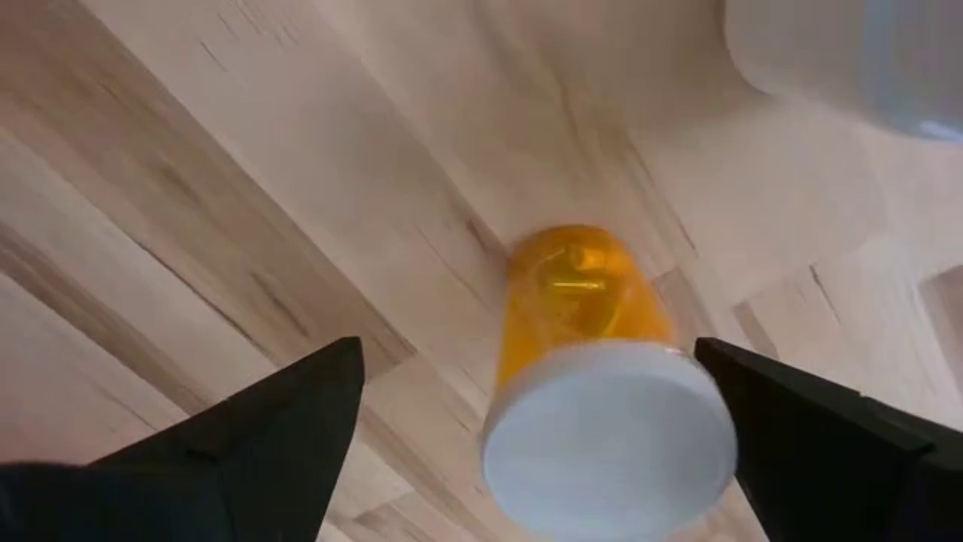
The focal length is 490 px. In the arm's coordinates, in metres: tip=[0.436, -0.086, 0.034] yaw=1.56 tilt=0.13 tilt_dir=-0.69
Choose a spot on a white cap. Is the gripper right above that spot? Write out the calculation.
White cap: at (610, 434)
Spot straight below the gripper: (534, 355)
Offset right in the picture ≈ 0.013 m
Offset up in the picture ≈ 0.003 m
Picture right, in the arm's axes = (cos(yaw), sin(yaw)) = (cos(1.56), sin(1.56)) = (0.011, 1.000)
Picture up, in the arm's axes = (-sin(yaw), cos(yaw)) = (-1.000, 0.011)
Move = offset right × picture right + offset up × picture up = 0.013 × (0.011, 1.000) + 0.003 × (-1.000, 0.011) = (-0.003, 0.013) m
Goal = tip + move = (0.436, -0.086) + (-0.003, 0.013) = (0.433, -0.073) m
Length of the move = √((-0.003)² + 0.013²) = 0.013 m
Lined up (within 0.02 m)? 0.013 < 0.02, so yes
